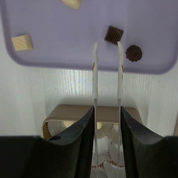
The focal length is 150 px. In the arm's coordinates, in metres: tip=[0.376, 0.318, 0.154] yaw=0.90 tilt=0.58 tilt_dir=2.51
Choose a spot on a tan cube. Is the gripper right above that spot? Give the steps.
Tan cube: pixel (22, 42)
Spot straight below the gripper: (109, 79)
Gap right in the image ≈ -0.151 m
Gap up in the image ≈ 0.070 m
Image right, in the arm's axes = (cos(yaw), sin(yaw)) = (cos(0.90), sin(0.90)) = (0.622, 0.783)
Image up, in the arm's axes = (-sin(yaw), cos(yaw)) = (-0.783, 0.622)
Move = gap right × image right + gap up × image up = -0.151 × (0.622, 0.783) + 0.070 × (-0.783, 0.622) = (-0.149, -0.075) m
Target = tip + move = (0.376, 0.318) + (-0.149, -0.075) = (0.227, 0.243) m
Length of the move = √((-0.149)² + (-0.075)²) = 0.167 m
Lined up (within 0.02 m)? 0.167 ≥ 0.02, so no
